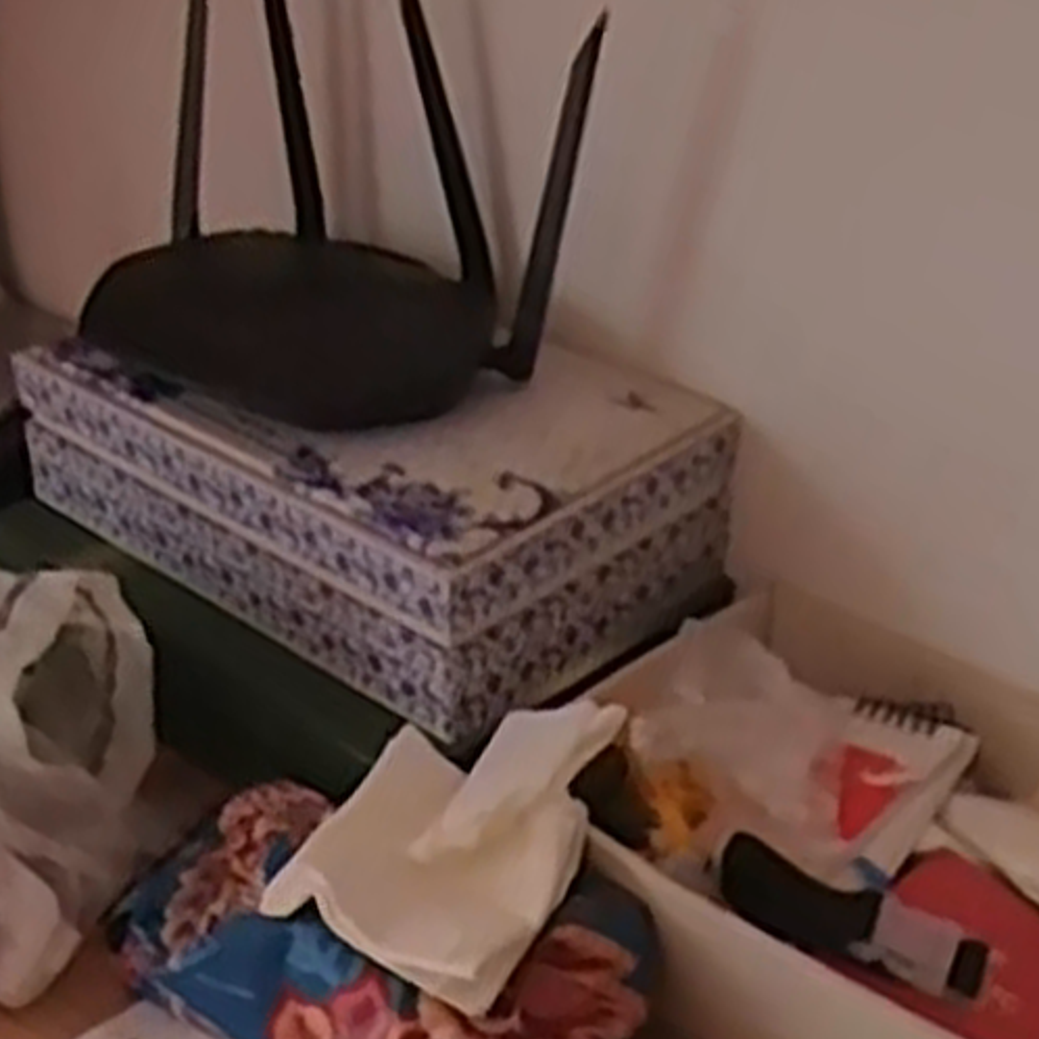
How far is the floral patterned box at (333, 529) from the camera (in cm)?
89.4
